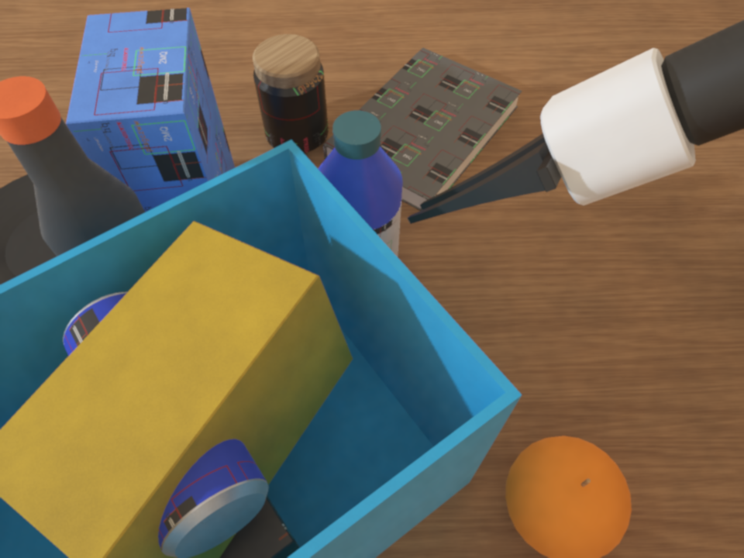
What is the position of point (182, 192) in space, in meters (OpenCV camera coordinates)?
(-0.134, -0.061, 0.419)

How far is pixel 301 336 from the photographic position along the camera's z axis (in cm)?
30.2

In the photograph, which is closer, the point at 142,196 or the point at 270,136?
the point at 142,196

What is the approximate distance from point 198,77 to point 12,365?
22.6cm

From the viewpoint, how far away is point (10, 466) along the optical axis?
0.857ft

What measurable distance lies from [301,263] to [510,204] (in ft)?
0.699

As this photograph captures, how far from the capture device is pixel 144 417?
0.265 m

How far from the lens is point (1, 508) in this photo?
1.323 ft

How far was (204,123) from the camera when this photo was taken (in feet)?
1.384

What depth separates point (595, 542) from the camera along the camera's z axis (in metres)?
0.342

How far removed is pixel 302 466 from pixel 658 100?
0.317 meters

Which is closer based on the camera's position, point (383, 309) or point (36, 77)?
point (383, 309)

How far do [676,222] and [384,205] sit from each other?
0.303 meters

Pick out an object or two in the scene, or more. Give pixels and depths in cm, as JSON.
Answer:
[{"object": "book", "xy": [436, 121], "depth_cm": 57.6}, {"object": "jar", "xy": [291, 91], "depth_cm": 51.3}]

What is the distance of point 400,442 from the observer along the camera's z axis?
1.404 feet

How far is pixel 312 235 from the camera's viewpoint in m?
0.407

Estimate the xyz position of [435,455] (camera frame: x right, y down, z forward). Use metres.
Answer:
(0.027, 0.077, 0.257)

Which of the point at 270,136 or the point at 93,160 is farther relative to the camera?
the point at 270,136
